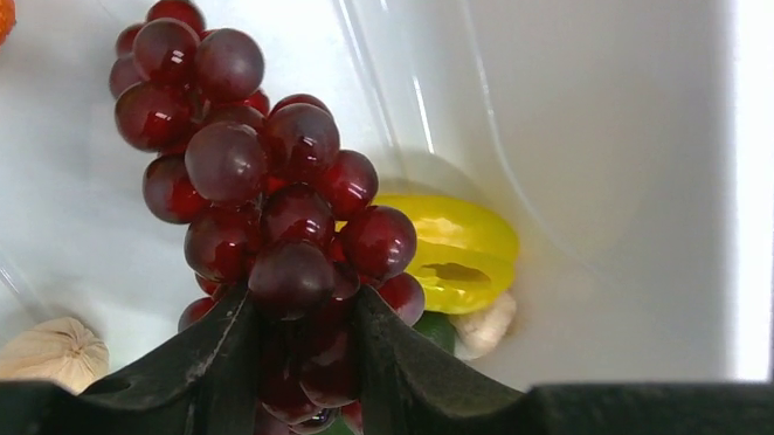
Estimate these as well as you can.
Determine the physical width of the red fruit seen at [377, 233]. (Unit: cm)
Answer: 1.9 cm
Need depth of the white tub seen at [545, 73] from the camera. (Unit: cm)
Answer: 17.8 cm
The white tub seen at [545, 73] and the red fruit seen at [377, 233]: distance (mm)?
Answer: 98 mm
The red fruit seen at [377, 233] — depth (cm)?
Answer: 13.1 cm
